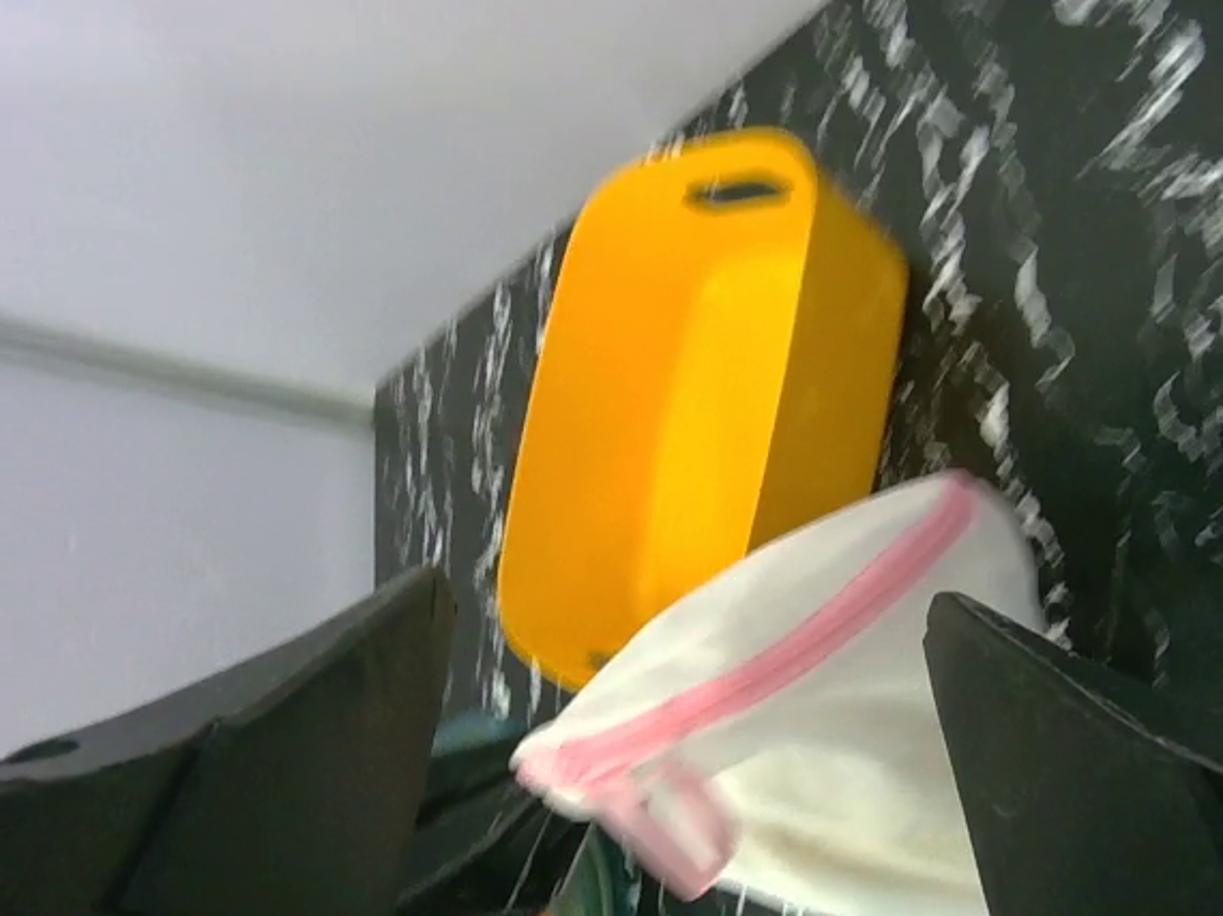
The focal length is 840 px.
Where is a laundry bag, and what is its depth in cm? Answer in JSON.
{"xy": [756, 747], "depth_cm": 22.8}
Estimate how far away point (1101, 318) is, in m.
0.418
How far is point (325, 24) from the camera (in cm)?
56.2
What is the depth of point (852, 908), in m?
0.254
